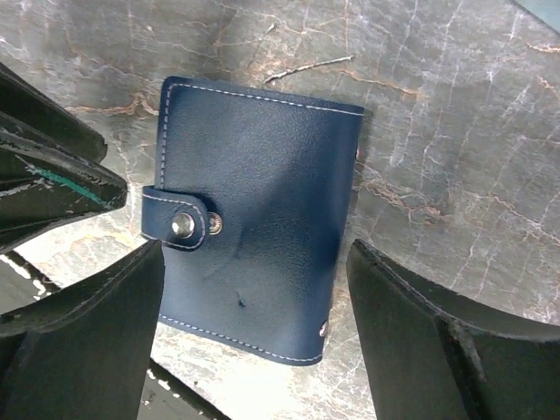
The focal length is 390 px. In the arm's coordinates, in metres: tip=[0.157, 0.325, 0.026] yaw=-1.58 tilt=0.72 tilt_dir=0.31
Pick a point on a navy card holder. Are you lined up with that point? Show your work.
Navy card holder: pixel (246, 201)
Spot straight below the gripper: (256, 245)
Offset right in the picture ≈ -0.004 m
Offset up in the picture ≈ 0.017 m
Picture right, in the arm's axes = (cos(yaw), sin(yaw)) = (cos(-1.58), sin(-1.58)) = (-0.009, -1.000)
Picture up, in the arm's axes = (-sin(yaw), cos(yaw)) = (1.000, -0.009)
Move = offset right · picture right + offset up · picture up = -0.004 · (-0.009, -1.000) + 0.017 · (1.000, -0.009) = (0.017, 0.004) m
Goal = tip + move = (0.157, 0.325) + (0.017, 0.004) = (0.174, 0.329) m
Distance to move = √(0.017² + 0.004²) = 0.017 m
Lined up (within 0.02 m)? 0.017 < 0.02, so yes
